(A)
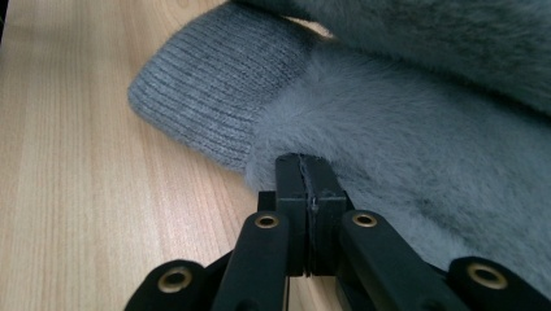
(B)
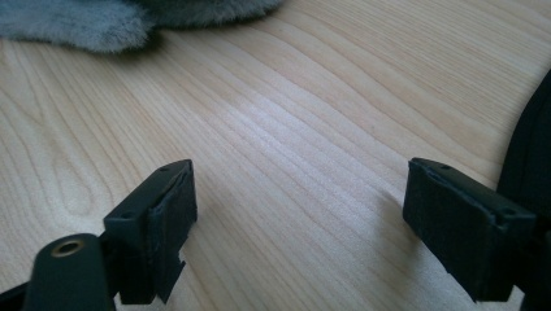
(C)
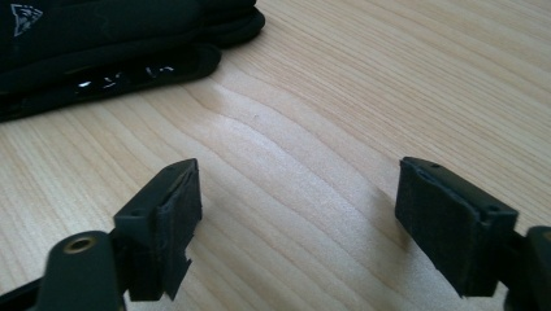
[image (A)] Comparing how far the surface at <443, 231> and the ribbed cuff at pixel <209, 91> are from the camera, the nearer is the surface at <443, 231>.
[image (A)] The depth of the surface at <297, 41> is 0.129 m.
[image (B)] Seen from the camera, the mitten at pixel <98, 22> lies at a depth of 0.130 m.
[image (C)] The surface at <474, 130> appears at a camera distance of 0.124 m.
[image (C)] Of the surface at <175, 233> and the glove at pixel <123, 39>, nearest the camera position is the surface at <175, 233>.
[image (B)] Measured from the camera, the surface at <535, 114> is 0.117 m away.
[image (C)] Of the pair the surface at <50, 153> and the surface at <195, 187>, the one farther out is the surface at <50, 153>.
